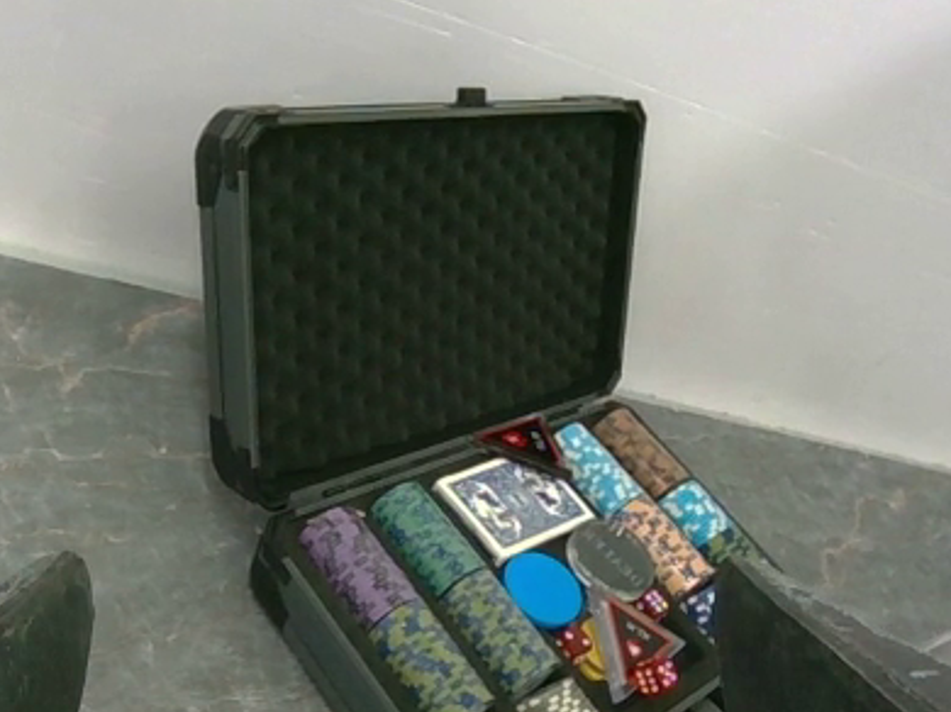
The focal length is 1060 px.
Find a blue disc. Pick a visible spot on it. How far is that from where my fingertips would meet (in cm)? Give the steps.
Where the fingertips would meet: pixel (407, 587), depth: about 14.9 cm
Blue disc: pixel (544, 586), depth: about 61.7 cm
Ahead = object depth - fingertip depth = 61.7 - 14.9 = 46.8 cm
Right of the fingertips: about 7.4 cm
Down from the fingertips: about 5.8 cm
Total distance = sqrt(ahead^2 + right^2 + down^2) = sqrt(46.8^2 + 7.4^2 + 5.8^2) = 47.7 cm
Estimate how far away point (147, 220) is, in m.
0.741
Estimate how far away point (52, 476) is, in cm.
60.6
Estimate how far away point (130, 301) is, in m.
0.728
